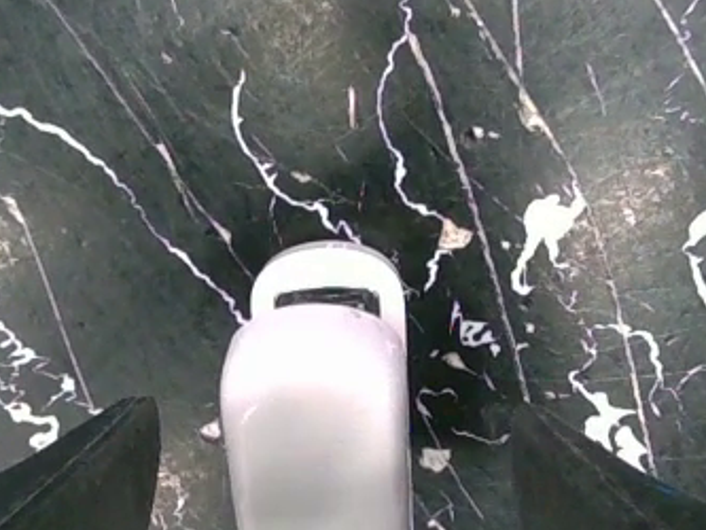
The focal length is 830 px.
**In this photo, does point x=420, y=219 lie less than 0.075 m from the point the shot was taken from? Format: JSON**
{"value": false}

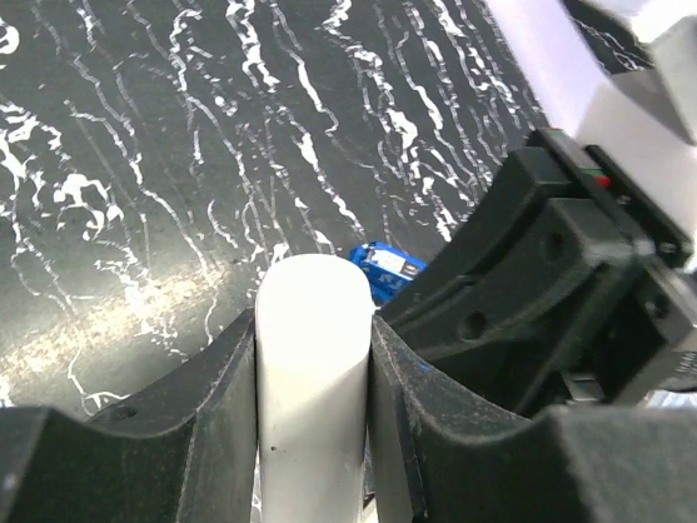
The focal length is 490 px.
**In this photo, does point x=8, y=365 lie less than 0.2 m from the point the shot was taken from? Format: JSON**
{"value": false}

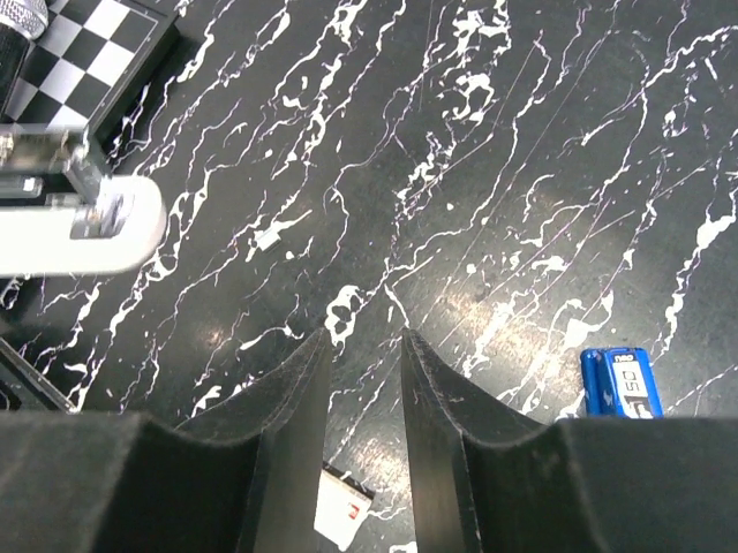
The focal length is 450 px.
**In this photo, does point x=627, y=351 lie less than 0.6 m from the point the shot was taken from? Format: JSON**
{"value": true}

